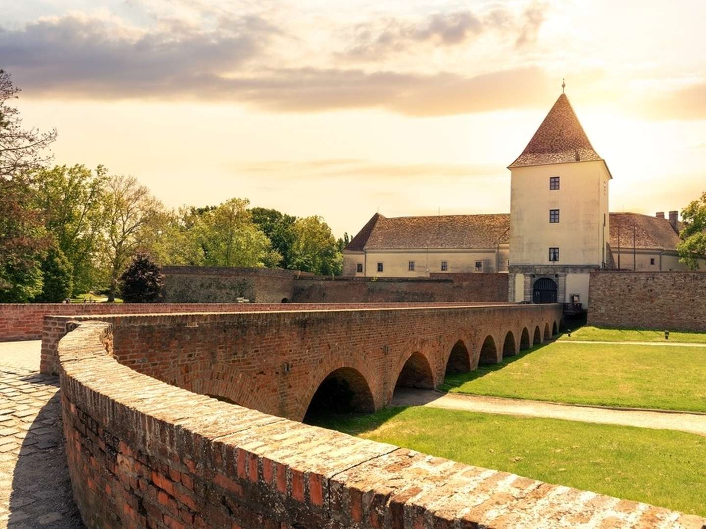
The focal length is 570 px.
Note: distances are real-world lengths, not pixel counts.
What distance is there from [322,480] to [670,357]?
27319 millimetres

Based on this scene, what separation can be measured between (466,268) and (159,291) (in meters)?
31.5

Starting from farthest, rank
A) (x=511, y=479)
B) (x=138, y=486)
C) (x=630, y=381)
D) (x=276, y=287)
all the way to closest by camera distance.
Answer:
(x=276, y=287) → (x=630, y=381) → (x=138, y=486) → (x=511, y=479)

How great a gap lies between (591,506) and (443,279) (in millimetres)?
44078

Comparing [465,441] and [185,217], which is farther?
[185,217]

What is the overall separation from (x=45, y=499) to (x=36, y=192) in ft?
108

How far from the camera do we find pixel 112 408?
349cm

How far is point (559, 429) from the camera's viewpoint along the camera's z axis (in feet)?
44.5

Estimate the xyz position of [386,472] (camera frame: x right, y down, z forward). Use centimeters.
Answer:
(13, 81, 223)

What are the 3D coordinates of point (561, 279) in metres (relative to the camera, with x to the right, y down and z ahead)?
(16.44, 1.22, 45.22)

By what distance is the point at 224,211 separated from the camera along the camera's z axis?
53.2 metres

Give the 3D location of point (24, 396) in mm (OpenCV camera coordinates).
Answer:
(-4038, 1629, 7031)

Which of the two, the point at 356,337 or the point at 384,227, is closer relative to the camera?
the point at 356,337

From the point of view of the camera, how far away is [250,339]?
8.95 m

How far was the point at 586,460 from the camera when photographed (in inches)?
439

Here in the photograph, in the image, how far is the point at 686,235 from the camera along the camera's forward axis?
170 ft

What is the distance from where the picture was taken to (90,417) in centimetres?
384

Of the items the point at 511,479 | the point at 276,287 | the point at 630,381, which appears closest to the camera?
the point at 511,479

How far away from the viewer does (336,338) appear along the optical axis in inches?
461

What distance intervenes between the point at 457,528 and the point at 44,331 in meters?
7.36

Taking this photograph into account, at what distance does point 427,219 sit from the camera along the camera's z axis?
61938 millimetres

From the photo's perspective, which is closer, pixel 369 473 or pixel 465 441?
pixel 369 473

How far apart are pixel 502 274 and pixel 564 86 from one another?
1738 cm
